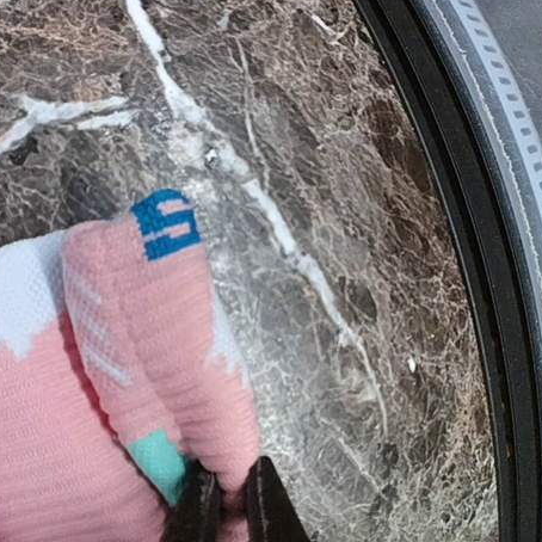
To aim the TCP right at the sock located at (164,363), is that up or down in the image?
Up.
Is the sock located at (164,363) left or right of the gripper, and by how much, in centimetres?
1.4 cm to the left.
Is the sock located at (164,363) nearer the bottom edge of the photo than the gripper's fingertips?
No.
